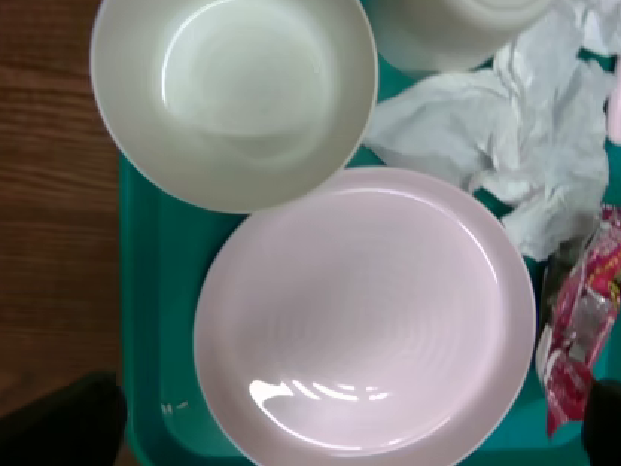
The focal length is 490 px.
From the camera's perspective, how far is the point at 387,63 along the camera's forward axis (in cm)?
25.3

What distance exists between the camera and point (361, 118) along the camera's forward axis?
21.8cm

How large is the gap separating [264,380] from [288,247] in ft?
0.257

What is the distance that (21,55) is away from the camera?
0.819 feet

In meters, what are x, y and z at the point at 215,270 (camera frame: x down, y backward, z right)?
(0.019, -0.253, -0.048)

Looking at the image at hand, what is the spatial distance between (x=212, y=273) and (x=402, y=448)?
0.156m

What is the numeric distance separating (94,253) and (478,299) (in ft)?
0.705

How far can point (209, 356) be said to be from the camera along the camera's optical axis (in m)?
0.264

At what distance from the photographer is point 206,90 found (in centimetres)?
25.0

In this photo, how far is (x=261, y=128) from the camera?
254 millimetres

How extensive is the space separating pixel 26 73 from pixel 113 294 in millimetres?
119

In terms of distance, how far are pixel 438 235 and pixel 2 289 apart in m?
0.236

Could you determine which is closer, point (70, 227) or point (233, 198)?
point (233, 198)

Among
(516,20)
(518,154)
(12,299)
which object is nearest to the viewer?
(516,20)

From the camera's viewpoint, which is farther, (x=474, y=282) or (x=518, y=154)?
(x=474, y=282)

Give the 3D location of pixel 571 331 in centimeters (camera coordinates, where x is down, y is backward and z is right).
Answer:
(5.3, -24.9, 14.1)

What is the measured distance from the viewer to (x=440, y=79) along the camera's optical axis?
23.8 cm

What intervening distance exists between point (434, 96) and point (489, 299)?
12.2 centimetres

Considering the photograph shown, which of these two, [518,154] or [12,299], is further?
[12,299]

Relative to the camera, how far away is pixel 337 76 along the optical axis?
0.794 feet

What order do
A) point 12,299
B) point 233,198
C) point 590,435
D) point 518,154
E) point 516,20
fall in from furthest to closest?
point 12,299
point 518,154
point 233,198
point 516,20
point 590,435

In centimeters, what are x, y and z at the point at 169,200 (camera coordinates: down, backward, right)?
(-1.7, -26.2, -7.4)

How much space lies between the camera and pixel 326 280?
27.2 cm
